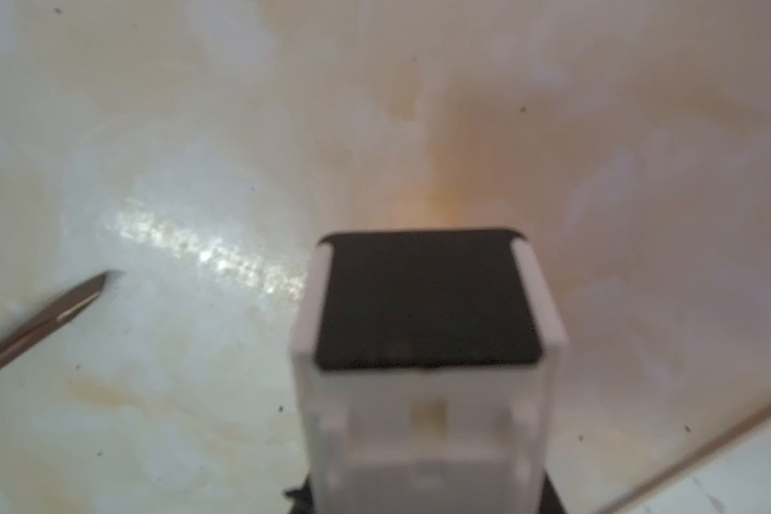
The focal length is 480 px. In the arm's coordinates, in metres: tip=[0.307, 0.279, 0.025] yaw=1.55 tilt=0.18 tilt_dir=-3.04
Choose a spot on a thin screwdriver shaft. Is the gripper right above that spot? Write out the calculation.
Thin screwdriver shaft: pixel (57, 314)
Spot straight below the gripper: (414, 468)
Gap right in the image ≈ -0.079 m
Gap up in the image ≈ 0.021 m
Image right, in the arm's axes = (cos(yaw), sin(yaw)) = (cos(1.55), sin(1.55)) = (0.021, 1.000)
Image up, in the arm's axes = (-sin(yaw), cos(yaw)) = (-1.000, 0.021)
Move = gap right × image right + gap up × image up = -0.079 × (0.021, 1.000) + 0.021 × (-1.000, 0.021) = (-0.023, -0.079) m
New position = tip + move = (0.307, 0.279) + (-0.023, -0.079) = (0.284, 0.200) m
Length of the move = √((-0.023)² + (-0.079)²) = 0.082 m
Lined up (within 0.02 m)? 0.082 ≥ 0.02, so no
